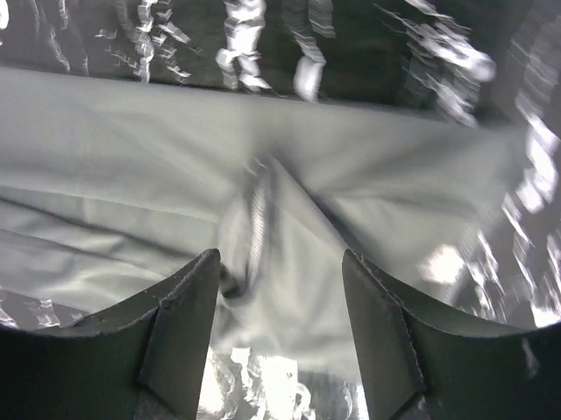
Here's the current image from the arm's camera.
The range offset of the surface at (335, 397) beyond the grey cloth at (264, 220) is 8.2 cm.
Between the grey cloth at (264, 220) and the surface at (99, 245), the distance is 16.5 cm.
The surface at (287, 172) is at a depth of 24.4 cm.
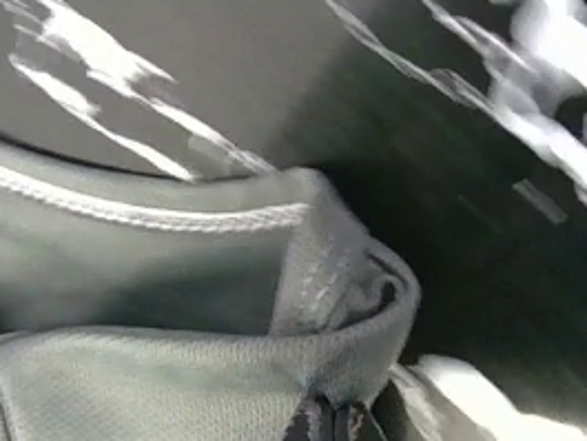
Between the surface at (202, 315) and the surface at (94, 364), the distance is 2.4 cm.
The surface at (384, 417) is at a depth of 16.0 cm.
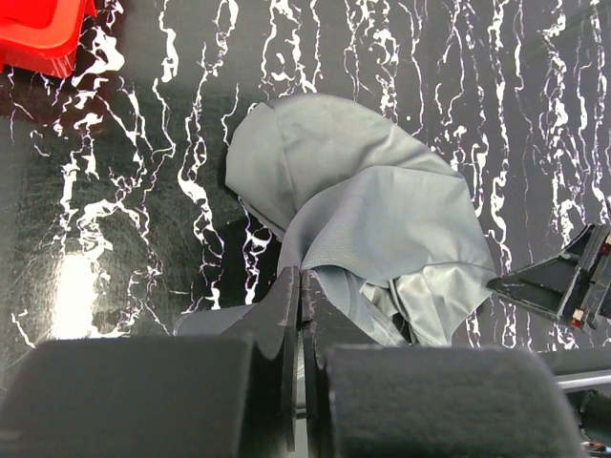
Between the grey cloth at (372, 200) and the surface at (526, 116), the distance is 31.6 cm.
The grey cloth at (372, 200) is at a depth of 37.8 cm.
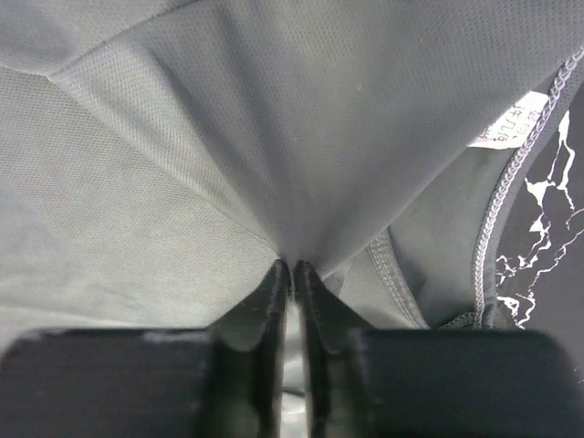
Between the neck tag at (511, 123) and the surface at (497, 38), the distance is 3.3 cm.
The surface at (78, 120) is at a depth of 15.8 cm.
